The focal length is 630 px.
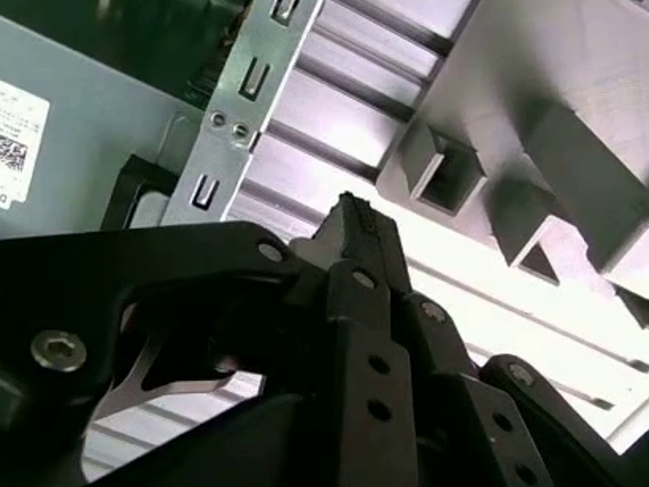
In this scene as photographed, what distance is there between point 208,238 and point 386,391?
44mm

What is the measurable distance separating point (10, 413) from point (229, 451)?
26 millimetres

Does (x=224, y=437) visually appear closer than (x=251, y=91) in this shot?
Yes

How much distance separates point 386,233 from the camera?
15.0cm

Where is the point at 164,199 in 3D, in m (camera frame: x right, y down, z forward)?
(-0.049, -0.013, 0.192)

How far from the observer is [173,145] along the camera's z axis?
194 millimetres

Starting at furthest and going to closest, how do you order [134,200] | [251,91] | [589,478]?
[134,200] > [251,91] > [589,478]

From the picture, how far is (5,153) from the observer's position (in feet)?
0.648

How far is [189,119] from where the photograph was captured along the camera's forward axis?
0.191m

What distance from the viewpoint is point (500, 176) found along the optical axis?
35.9cm

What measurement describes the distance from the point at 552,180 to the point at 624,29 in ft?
0.284

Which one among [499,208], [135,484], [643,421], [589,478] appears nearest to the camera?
[135,484]

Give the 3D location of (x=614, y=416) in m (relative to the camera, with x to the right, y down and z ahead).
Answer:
(0.212, 0.126, 0.454)

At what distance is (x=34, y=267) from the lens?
8.7 cm

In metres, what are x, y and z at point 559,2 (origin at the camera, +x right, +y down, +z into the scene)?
(0.115, -0.118, 0.315)

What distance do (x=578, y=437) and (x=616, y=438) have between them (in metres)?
0.412

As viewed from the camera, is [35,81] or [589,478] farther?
[35,81]

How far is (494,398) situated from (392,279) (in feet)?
0.119

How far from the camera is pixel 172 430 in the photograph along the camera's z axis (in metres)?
0.471

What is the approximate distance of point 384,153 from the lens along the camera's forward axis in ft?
1.184

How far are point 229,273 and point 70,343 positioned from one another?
0.034 meters

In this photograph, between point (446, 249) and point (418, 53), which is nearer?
point (418, 53)

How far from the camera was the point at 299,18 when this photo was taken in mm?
162
